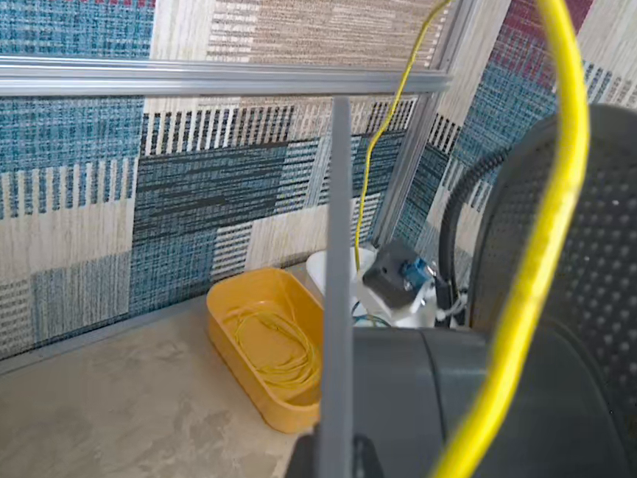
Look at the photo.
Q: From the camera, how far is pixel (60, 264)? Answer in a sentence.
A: The z-distance from the camera to pixel (60, 264) is 68.7 centimetres.
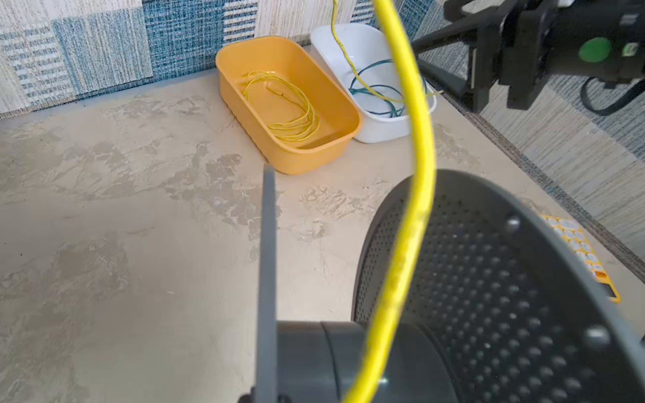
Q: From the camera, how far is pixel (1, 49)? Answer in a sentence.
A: The z-distance from the camera to pixel (1, 49) is 40.2 centimetres.
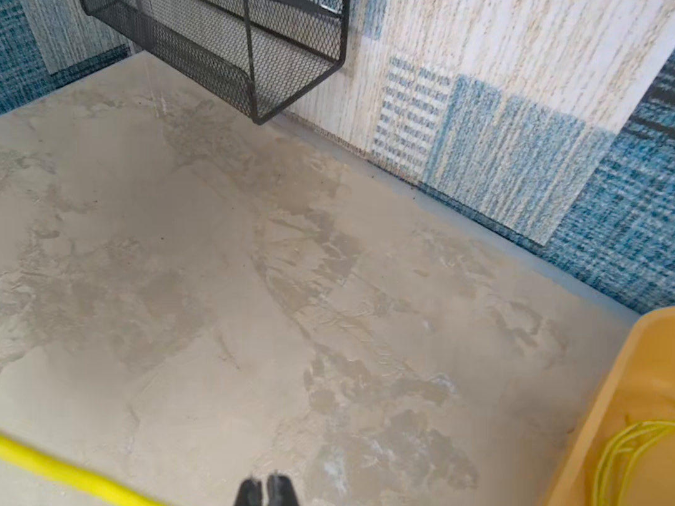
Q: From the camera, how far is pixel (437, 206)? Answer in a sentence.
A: The z-distance from the camera to pixel (437, 206) is 46.1 centimetres.
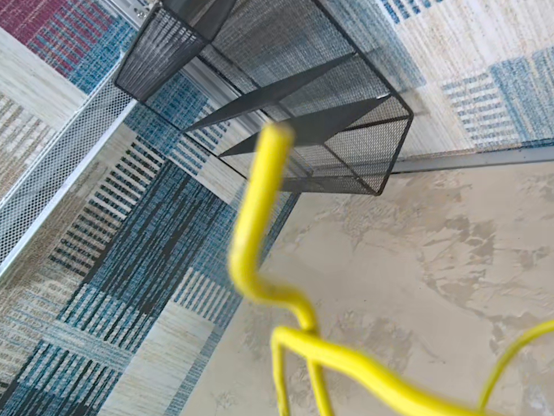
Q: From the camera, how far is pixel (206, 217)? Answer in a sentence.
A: The z-distance from the camera to pixel (206, 217) is 81.5 centimetres.
